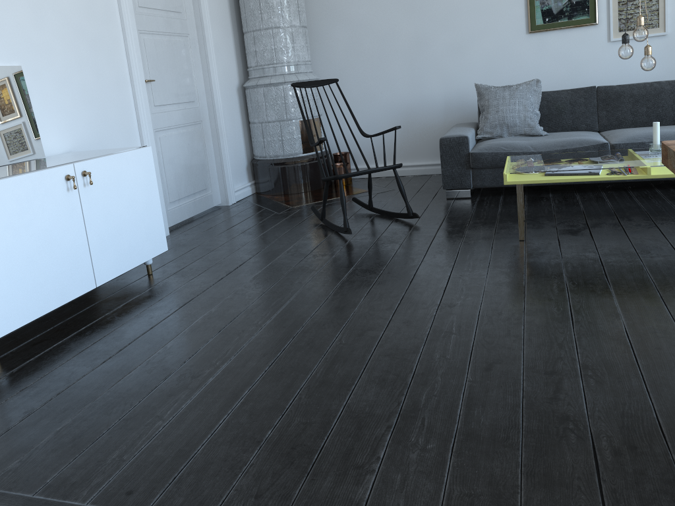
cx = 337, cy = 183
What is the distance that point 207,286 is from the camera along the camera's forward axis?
3030 mm

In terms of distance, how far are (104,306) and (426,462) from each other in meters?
1.98

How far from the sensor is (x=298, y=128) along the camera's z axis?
531 centimetres

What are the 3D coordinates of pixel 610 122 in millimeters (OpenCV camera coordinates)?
(2182, -488, 4646)

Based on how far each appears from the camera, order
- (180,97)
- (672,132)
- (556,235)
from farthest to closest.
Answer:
(180,97) → (672,132) → (556,235)

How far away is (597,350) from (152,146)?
3.21 metres

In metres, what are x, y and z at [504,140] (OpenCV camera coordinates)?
(1.30, -0.34, 4.53)

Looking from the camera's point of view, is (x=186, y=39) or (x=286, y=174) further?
(x=286, y=174)

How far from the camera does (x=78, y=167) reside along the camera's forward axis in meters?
2.74

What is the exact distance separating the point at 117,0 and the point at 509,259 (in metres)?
3.01

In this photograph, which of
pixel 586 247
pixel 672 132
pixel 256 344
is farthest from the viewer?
pixel 672 132

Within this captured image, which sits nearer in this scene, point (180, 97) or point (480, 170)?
point (480, 170)

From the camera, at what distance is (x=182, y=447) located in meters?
1.65

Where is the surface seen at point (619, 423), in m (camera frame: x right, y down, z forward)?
(0.75, 0.64, 1.55)

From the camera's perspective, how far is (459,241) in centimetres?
334

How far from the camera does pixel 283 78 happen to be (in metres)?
5.22

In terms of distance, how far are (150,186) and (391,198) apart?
2086mm

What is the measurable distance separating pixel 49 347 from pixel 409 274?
1650 mm

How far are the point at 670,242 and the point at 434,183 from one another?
2.38 m

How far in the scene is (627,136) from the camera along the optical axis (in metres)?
4.09

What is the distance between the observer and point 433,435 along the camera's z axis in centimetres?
159

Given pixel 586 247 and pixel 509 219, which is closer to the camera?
pixel 586 247

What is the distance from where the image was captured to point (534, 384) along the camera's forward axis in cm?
179
